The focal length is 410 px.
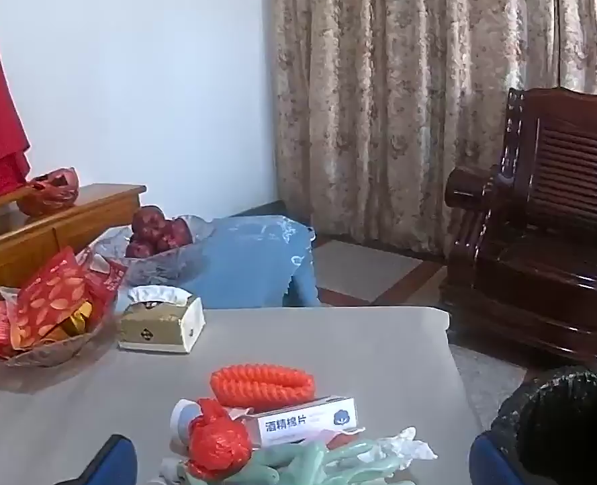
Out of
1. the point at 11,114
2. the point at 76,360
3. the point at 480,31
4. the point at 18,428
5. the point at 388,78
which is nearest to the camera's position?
the point at 18,428

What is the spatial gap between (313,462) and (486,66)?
79.96 inches

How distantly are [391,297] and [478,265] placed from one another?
0.565 meters

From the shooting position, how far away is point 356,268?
209.5 cm

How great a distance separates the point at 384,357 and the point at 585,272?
103.1 cm

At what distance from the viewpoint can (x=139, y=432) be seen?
1.352 feet

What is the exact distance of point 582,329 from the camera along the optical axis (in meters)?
1.050

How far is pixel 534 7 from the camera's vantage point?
1528mm

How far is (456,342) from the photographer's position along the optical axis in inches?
55.07

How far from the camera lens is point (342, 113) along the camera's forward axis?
2.327 meters

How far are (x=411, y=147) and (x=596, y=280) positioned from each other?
4.127ft

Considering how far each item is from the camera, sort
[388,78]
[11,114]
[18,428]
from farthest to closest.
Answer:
[388,78] → [11,114] → [18,428]

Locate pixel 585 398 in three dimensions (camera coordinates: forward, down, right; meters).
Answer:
(0.409, 0.183, 0.374)

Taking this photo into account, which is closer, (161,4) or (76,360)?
(76,360)

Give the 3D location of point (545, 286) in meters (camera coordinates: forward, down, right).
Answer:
(1.115, 0.107, 0.769)

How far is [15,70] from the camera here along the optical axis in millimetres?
1350

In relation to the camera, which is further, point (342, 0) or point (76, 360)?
point (342, 0)

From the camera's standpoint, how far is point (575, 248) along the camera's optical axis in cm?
136.4

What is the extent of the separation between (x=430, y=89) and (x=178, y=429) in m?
2.045

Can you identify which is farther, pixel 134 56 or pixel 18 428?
pixel 134 56

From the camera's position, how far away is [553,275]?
110.8 cm

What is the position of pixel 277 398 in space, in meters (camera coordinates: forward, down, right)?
(0.397, 0.158, -0.022)

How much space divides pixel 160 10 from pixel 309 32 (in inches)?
35.79
